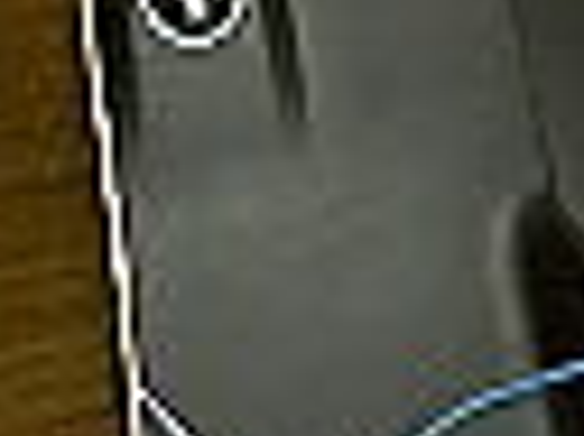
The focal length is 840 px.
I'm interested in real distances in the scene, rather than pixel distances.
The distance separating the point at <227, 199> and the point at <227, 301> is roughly 51mm.
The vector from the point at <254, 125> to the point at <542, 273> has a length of 167mm.
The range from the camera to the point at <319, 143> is 443mm.
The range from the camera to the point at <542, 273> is 419mm.
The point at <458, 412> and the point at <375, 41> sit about 201mm from each other.
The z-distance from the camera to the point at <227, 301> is 427mm.
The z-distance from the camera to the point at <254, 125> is 443mm.
